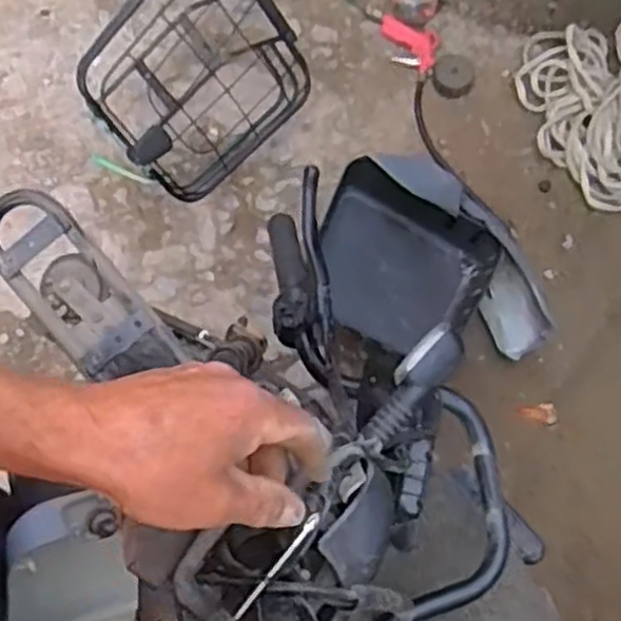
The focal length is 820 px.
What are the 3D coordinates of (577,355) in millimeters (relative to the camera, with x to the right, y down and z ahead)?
(471, 81, 1453)

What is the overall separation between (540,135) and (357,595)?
4.038ft

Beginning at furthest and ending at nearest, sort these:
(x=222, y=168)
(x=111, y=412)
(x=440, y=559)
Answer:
(x=222, y=168), (x=440, y=559), (x=111, y=412)

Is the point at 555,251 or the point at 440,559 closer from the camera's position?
the point at 440,559

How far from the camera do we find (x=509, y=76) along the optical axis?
1.576m

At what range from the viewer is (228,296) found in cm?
142.5

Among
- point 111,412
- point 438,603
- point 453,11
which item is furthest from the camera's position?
point 453,11

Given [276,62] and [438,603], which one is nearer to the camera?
[438,603]

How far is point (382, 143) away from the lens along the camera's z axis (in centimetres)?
153.1

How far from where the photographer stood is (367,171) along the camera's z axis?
136.7cm

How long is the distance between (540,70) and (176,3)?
679 mm

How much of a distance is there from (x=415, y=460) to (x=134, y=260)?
2.849ft

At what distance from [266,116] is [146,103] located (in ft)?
0.710

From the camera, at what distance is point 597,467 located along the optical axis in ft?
4.498

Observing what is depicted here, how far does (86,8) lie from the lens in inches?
61.89

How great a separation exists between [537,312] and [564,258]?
7.69 inches

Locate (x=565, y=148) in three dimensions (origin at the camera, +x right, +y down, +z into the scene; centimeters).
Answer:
(46.8, -29.7, 153.3)

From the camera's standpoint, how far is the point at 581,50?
158.2cm

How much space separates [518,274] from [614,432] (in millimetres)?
318

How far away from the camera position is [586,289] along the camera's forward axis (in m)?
1.494

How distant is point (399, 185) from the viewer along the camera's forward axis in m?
1.377

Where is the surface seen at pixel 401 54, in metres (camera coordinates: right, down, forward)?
(0.170, -0.480, 1.572)

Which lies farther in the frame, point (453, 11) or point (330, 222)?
point (453, 11)
